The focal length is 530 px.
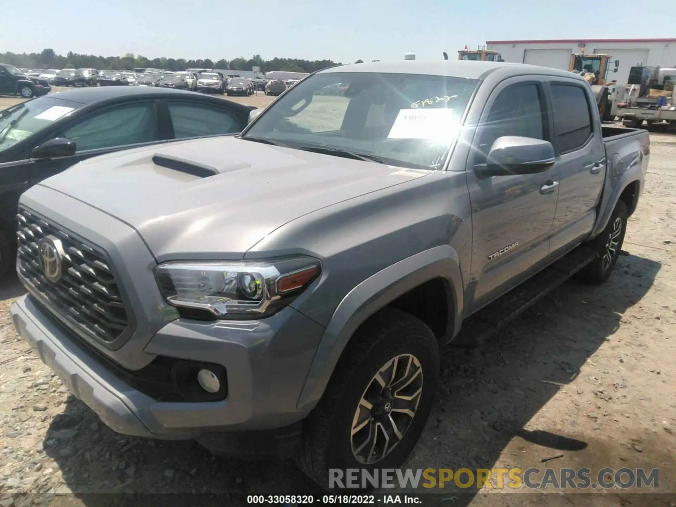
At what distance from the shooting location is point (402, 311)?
2.49 m

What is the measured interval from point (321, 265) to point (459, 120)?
1.36 meters

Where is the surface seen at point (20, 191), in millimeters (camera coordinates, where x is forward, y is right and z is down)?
(4383, -2639, -520)

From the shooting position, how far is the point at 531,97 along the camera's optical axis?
3.45 meters

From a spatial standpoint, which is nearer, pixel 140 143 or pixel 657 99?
pixel 140 143

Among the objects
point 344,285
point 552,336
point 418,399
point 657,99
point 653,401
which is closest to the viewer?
point 344,285

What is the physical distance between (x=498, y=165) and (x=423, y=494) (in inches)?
65.6

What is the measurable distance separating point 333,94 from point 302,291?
6.99 ft

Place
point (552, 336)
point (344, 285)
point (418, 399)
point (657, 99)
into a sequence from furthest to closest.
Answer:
1. point (657, 99)
2. point (552, 336)
3. point (418, 399)
4. point (344, 285)

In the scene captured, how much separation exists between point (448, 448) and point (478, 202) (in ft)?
4.31

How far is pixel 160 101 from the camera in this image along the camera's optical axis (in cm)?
530

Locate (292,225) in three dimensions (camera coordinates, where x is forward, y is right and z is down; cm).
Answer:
(195, -17, -10)

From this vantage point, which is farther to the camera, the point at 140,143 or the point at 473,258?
the point at 140,143

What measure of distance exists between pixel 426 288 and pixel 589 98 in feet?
9.07

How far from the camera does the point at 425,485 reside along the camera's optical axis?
257cm

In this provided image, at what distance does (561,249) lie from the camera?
13.1 ft

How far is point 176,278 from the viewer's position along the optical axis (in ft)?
6.08

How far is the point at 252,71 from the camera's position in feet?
245

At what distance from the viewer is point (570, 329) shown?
425 centimetres

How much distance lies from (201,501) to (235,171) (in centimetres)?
152

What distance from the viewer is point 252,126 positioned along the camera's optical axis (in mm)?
3652

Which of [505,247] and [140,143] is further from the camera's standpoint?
[140,143]

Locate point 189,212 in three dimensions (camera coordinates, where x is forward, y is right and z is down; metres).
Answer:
(2.02, -0.57, -0.16)
